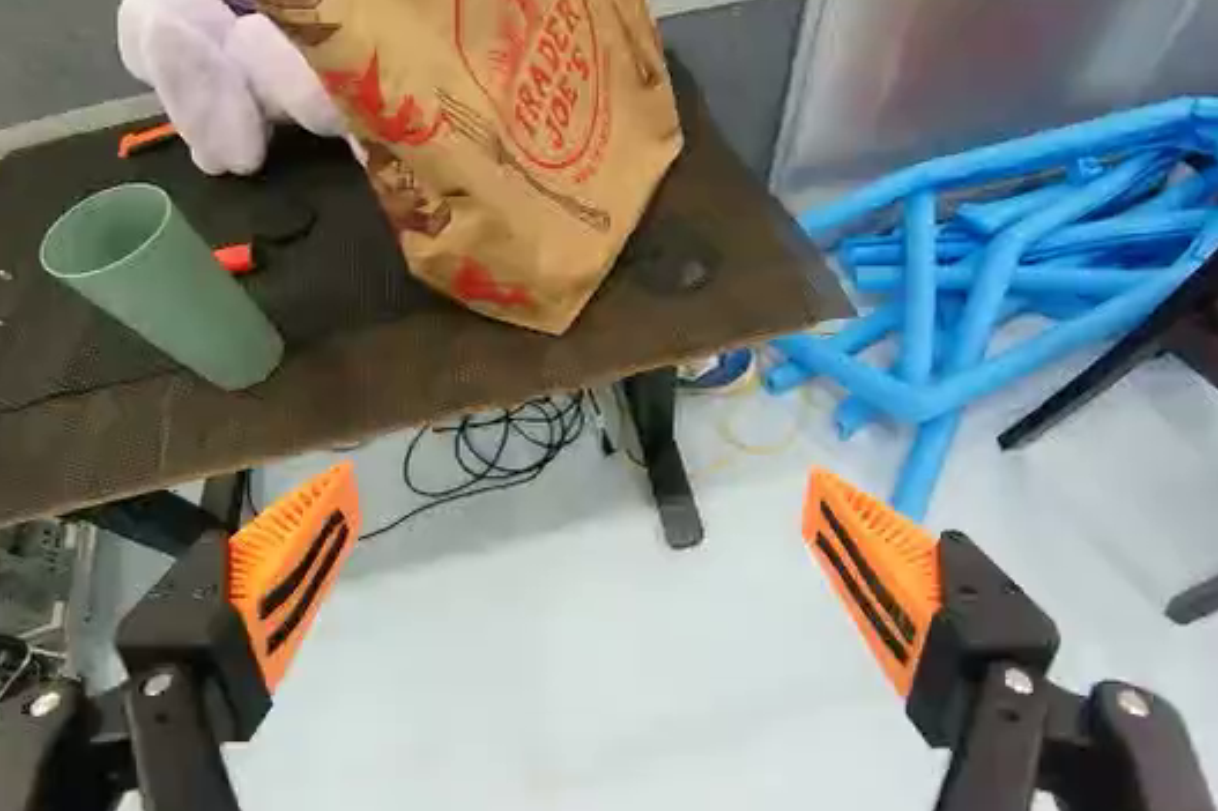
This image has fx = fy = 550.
> Is the width of the green cup at (x=225, y=343) above 0.033 meters? (yes/no)
yes
